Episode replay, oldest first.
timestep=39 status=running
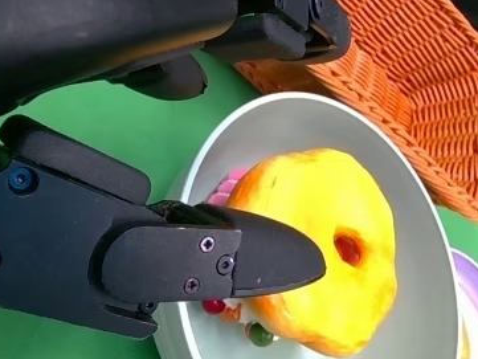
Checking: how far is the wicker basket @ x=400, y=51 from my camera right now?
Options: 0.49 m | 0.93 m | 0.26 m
0.49 m
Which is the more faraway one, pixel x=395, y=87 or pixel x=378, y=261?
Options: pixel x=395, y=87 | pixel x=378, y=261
pixel x=395, y=87
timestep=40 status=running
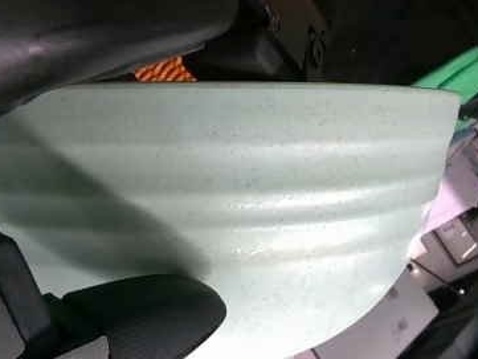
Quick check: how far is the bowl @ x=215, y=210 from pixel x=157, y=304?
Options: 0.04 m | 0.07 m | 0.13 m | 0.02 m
0.02 m
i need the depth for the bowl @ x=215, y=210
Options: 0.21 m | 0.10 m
0.10 m
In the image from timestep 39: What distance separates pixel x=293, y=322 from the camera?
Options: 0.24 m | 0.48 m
0.24 m
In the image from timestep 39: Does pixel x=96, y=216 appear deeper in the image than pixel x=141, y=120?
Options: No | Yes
No
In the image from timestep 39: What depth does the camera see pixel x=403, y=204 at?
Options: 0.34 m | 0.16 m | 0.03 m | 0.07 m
0.34 m
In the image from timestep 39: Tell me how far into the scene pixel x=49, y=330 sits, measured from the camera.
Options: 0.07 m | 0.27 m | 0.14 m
0.27 m
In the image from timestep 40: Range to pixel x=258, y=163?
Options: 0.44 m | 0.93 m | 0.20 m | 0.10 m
0.10 m
